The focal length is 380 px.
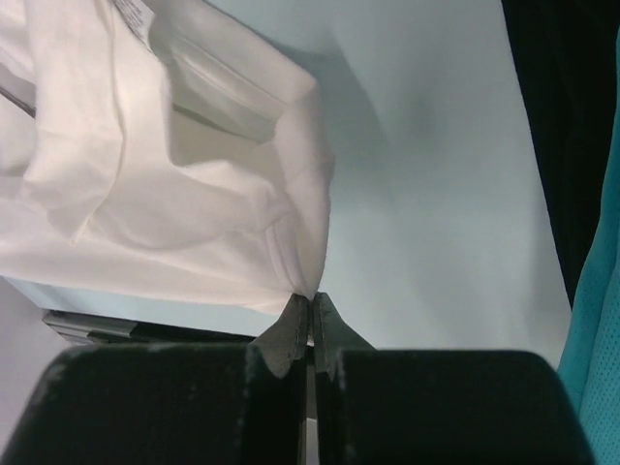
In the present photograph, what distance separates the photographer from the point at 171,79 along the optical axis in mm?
178

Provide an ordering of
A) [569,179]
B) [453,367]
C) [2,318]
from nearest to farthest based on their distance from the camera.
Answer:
1. [453,367]
2. [569,179]
3. [2,318]

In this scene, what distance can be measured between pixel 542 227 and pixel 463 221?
3.2cm

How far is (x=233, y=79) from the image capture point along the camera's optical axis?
0.553 ft

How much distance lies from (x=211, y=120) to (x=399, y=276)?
0.132 meters

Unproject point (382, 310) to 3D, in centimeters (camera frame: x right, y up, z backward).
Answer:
(4.5, -4.9, -25.0)

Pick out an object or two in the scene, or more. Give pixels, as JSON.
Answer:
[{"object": "white t-shirt", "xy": [175, 194]}]

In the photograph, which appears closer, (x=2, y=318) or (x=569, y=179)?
(x=569, y=179)

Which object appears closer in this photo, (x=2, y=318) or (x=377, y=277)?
(x=377, y=277)

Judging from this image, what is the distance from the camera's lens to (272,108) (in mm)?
166

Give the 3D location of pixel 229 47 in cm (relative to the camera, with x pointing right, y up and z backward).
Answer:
(-3.6, 8.0, -16.0)

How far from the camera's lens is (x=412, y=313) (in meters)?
0.239

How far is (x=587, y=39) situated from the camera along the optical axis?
0.345ft

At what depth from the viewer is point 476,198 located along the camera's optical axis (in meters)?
0.162

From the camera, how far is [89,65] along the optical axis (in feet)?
0.618

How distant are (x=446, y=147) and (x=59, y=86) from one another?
0.197 m

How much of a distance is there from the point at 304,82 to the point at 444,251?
0.105 m

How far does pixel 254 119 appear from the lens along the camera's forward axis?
0.174 metres
